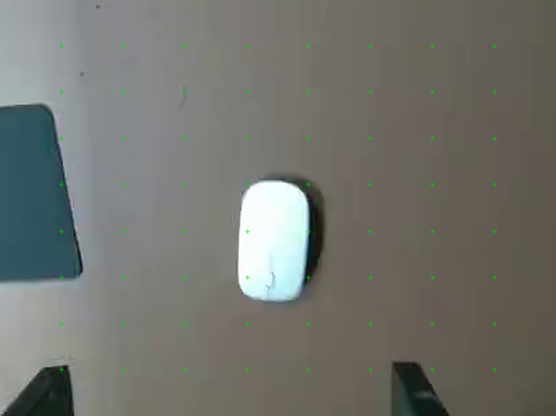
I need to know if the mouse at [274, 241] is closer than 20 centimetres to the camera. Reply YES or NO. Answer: NO
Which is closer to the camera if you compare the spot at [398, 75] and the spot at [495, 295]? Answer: the spot at [398, 75]
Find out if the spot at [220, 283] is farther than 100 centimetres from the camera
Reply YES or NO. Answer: NO
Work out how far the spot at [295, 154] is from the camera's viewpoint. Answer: 45.4 centimetres
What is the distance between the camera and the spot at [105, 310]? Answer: 50.9 centimetres
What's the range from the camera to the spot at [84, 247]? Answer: 48.6 centimetres
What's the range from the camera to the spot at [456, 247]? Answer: 48.2 centimetres
